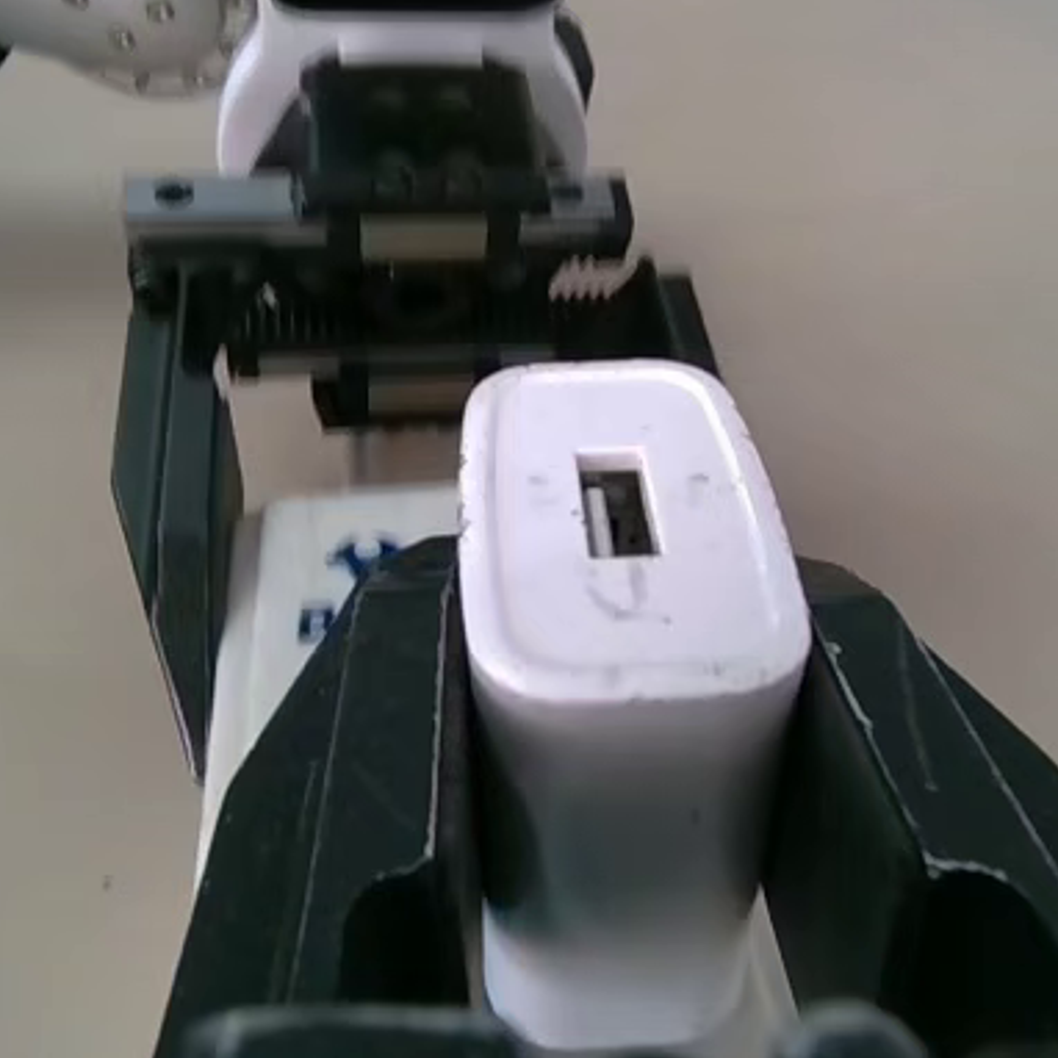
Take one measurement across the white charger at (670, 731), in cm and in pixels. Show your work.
True span ≈ 2.0 cm
Opposite edges: (483, 742), (787, 725)
Span in the image = √((787 - 483)² + (742 - 725)²) = 304 px
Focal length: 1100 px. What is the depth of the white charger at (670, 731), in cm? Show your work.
Depth = focal length × true span / span in the image = 1100 × 2.0 / 304 = 7.2 cm
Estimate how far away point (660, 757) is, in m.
0.072
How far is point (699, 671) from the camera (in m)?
0.069
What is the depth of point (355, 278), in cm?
17.3
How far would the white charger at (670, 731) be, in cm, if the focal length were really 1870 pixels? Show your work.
Depth = focal length × true span / span in the image = 1870 × 2.0 / 304 = 12.3 cm
